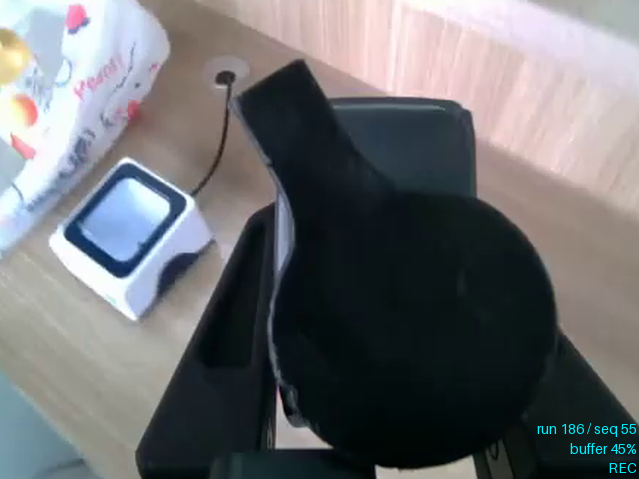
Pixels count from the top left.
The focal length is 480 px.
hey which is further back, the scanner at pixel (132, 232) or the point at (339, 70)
the point at (339, 70)

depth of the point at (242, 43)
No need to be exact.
0.62 m

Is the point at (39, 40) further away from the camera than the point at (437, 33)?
yes

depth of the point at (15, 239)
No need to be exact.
0.47 m

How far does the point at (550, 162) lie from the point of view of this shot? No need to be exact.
0.47 m

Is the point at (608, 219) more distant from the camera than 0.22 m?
yes

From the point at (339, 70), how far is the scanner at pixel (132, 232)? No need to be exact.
0.31 m

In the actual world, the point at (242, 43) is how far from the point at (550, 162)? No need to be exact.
0.40 m

